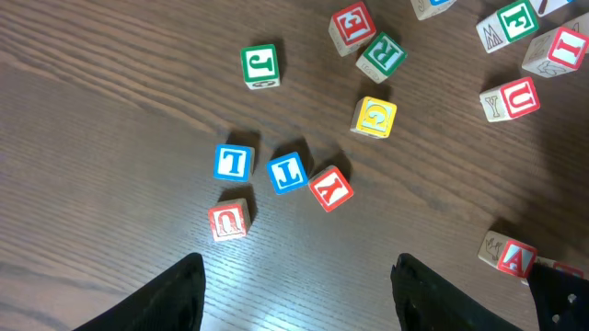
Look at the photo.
> gripper aperture needed for the red-faced cube at [332, 191]? Tell me briefly.
I'd put it at 1.2 inches.
> Tell me how far into the scene the red-faced cube at [332, 191] sits, measured from the camera. Tell me briefly.
Depth: 10.4 inches.
> In three-dimensional space, how far apart are the red-faced cube at [332, 191] and the block at [352, 30]? Tell me briefly.
Straight line: 5.5 inches.
> What depth would a depth sensor at the camera report for the block at [352, 30]? Tell me briefly.
It's 10.1 inches away.
